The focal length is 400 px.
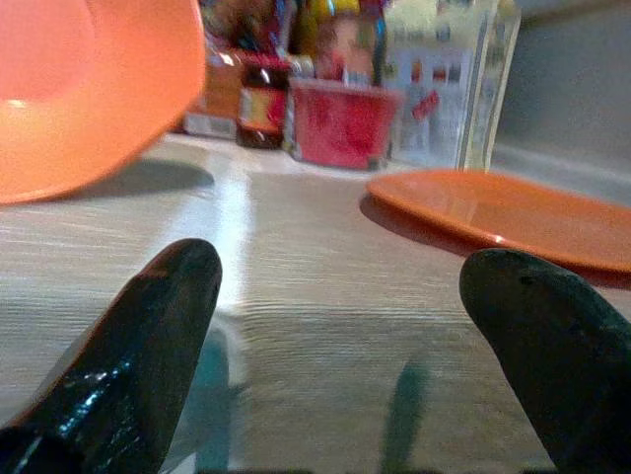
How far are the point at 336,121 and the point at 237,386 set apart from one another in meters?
0.308

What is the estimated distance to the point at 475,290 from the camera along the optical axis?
9.9 cm

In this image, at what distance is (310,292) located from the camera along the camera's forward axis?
0.478ft

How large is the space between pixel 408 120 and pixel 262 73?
188mm

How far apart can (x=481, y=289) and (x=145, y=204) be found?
0.178 meters

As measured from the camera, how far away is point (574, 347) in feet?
0.218

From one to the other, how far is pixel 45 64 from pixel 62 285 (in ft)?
0.555

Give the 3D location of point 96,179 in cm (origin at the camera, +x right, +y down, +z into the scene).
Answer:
(-11.3, -2.7, 20.1)

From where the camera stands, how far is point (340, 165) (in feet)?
1.346

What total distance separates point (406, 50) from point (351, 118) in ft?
0.503

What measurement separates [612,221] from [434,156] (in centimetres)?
22.9

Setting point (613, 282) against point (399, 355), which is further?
point (613, 282)

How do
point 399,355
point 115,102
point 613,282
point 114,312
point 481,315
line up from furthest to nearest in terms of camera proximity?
point 115,102 > point 613,282 > point 399,355 > point 481,315 > point 114,312

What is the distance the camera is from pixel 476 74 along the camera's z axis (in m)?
0.432

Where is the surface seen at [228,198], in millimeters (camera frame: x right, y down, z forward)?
(-55, -20, 246)

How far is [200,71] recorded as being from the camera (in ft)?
0.695

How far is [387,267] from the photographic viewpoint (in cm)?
17.6

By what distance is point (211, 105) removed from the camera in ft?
1.648

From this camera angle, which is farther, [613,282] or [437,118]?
[437,118]

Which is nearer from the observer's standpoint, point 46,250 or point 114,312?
point 114,312

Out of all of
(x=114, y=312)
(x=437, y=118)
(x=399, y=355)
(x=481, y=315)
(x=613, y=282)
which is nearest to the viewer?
(x=114, y=312)

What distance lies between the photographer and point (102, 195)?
0.706ft

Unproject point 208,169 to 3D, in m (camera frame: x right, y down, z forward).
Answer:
(-0.089, -0.051, 0.322)
